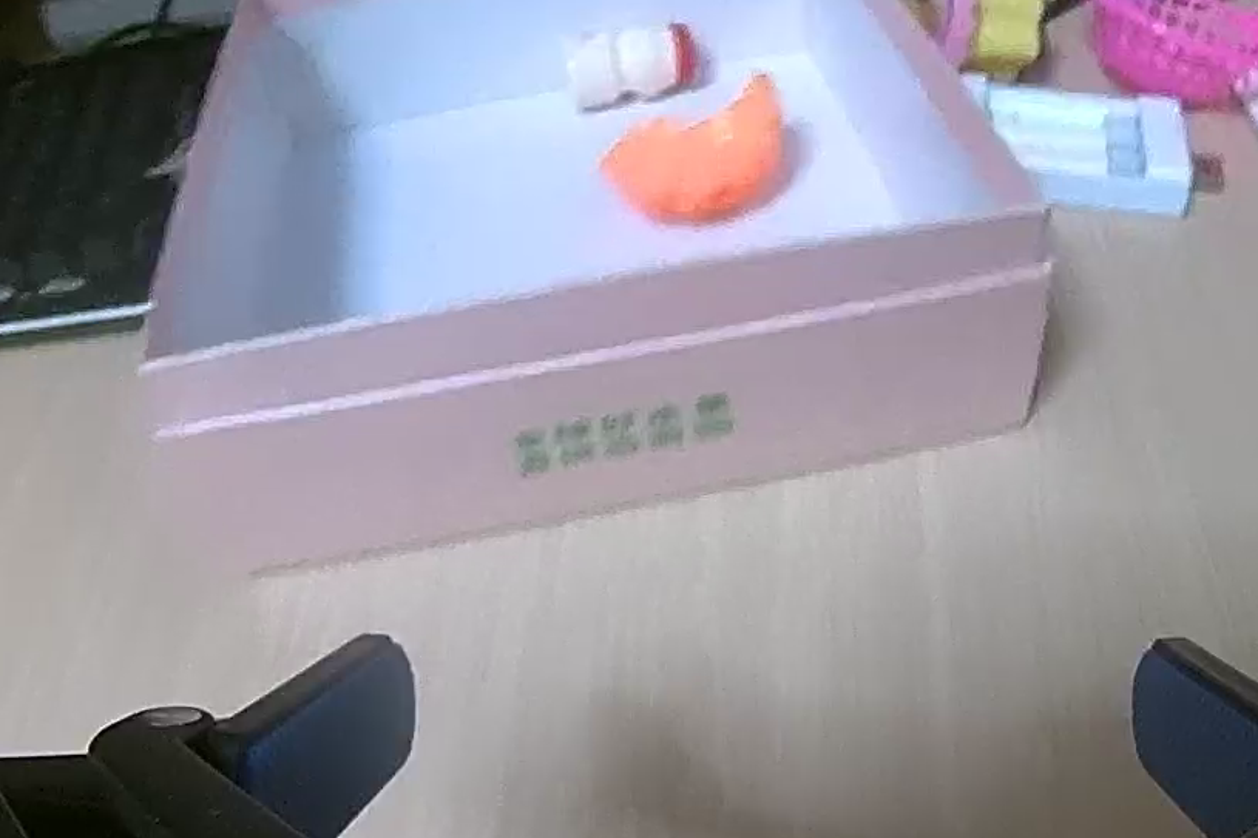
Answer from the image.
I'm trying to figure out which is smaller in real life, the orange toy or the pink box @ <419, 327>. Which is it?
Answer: The orange toy
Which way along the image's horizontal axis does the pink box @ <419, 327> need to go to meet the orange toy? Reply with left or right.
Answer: Right
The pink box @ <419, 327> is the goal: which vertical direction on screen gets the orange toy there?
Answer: Down
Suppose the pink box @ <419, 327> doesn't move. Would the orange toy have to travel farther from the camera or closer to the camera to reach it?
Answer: Closer
